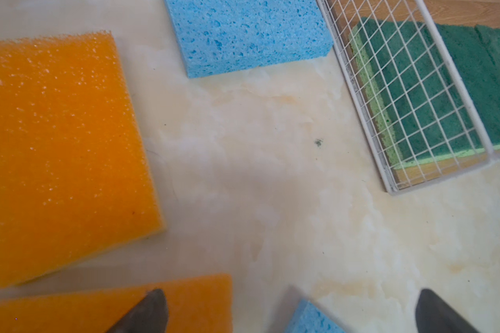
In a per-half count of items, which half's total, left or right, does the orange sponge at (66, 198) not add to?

Right

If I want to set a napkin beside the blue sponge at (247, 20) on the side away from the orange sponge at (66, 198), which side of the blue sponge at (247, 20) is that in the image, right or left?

Right

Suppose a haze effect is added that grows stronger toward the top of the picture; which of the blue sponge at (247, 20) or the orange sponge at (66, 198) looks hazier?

The blue sponge

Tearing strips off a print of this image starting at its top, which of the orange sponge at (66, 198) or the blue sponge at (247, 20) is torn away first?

The blue sponge

